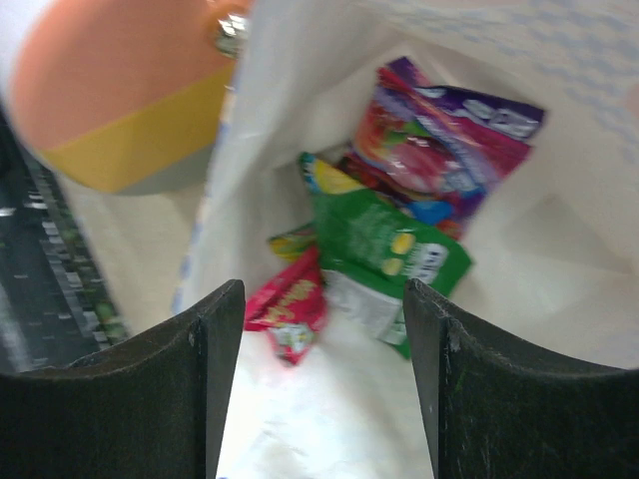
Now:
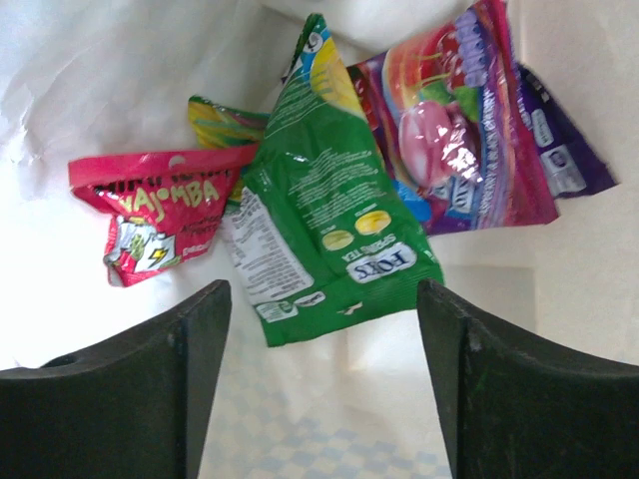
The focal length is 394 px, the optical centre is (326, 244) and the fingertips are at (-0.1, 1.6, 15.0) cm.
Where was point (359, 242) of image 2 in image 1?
[405, 259]
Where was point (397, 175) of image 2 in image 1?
[412, 197]
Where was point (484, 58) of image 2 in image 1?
[402, 103]
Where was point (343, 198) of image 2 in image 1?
[377, 240]
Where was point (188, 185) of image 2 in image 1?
[293, 289]
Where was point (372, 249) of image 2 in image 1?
[415, 259]
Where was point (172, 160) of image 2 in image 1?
[277, 281]
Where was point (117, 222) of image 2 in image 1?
[269, 332]
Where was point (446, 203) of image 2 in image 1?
[454, 191]
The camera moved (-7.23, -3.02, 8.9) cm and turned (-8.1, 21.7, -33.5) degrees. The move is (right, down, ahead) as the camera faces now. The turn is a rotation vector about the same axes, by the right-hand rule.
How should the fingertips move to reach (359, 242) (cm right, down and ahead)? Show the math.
In image 1: (405, 259)
Lens distortion: small
Without the rotation = (405, 259) rotated by (8.1, -21.7, 33.5) degrees = (257, 204)
Parallax in x = 257 - 359 = -102 px
Pixels from centre = 257 - 326 = -69 px
Depth = (focal length * move right - pixels from centre * move ahead) / parallax = (394 * (-7.23) - (-69) * 8.9) / (-102) = (-2848.62 - (-614.1)) / (-102) = -2234.52 / (-102) = 21.9 cm
Right of the camera = (x - centre x) * depth / focal length = (359 - 326) * 21.9 / 394 = 1.8 cm
Down from the camera = (y - centre y) * depth / focal length = (242 - 244) * 21.9 / 394 = -0.1 cm
Offset = (right, down, depth) - fingertips = (1.8, -0.1, 21.9) - (-0.1, 1.6, 15.0) = (1.9, -1.7, 6.9) cm
If I closed now, would that point be between the fingertips? no
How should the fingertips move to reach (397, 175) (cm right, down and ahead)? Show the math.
In image 1: (412, 197)
Lens distortion: small
Without the rotation = (412, 197) rotated by (8.1, -21.7, 33.5) degrees = (297, 156)
Parallax in x = 297 - 397 = -100 px
Pixels from centre = 297 - 326 = -29 px
Depth = (focal length * move right - pixels from centre * move ahead) / parallax = (394 * (-7.23) - (-29) * 8.9) / (-100) = (-2848.62 - (-258.1)) / (-100) = -2590.52 / (-100) = 25.9 cm
Right of the camera = (x - centre x) * depth / focal length = (397 - 326) * 25.9 / 394 = 4.7 cm
Down from the camera = (y - centre y) * depth / focal length = (175 - 244) * 25.9 / 394 = -4.5 cm
Offset = (right, down, depth) - fingertips = (4.7, -4.5, 25.9) - (-0.1, 1.6, 15.0) = (4.8, -6.1, 10.9) cm
If I closed now, would that point be between the fingertips? no
